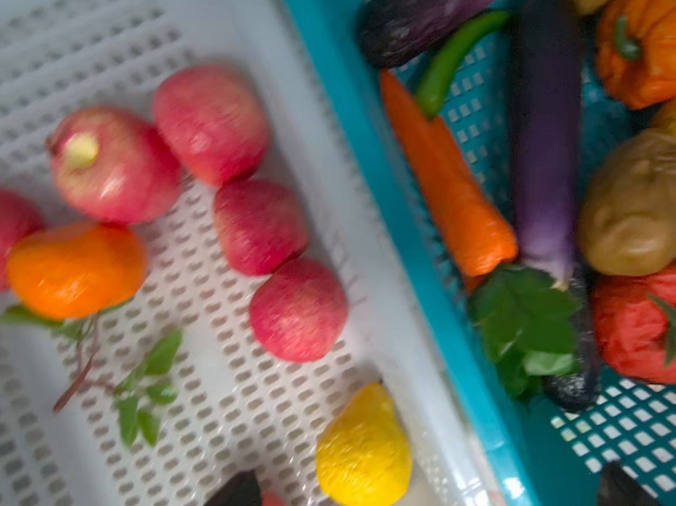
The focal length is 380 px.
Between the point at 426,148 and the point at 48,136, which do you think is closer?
the point at 426,148

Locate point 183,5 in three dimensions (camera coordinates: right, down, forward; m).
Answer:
(-0.073, -0.115, 0.217)

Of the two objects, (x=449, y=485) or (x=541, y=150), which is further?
(x=541, y=150)

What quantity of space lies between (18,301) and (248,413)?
0.157 m

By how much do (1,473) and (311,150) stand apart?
0.245 m

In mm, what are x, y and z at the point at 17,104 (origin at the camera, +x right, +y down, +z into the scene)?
(-160, -72, 243)

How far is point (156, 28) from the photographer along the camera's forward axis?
0.227m

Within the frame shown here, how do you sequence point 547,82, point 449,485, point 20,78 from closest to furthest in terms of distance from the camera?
point 449,485, point 547,82, point 20,78

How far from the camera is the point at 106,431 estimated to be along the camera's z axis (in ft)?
0.929

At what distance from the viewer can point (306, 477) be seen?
0.260 meters

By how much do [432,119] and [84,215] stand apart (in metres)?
0.234

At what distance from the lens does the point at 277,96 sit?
7.10 inches

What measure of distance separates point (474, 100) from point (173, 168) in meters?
0.197

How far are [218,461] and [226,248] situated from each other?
13.9cm

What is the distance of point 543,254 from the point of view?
0.197 m

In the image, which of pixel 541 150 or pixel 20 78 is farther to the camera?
pixel 20 78

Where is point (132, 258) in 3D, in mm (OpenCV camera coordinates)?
(-113, 4, 250)

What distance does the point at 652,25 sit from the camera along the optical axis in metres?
0.191

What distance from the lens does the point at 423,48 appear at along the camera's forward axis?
0.249 meters

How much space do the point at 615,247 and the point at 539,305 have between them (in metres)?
0.051

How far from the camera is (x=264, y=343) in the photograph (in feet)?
0.732

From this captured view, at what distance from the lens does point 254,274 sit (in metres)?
0.234

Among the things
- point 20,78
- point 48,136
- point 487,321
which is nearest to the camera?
point 487,321
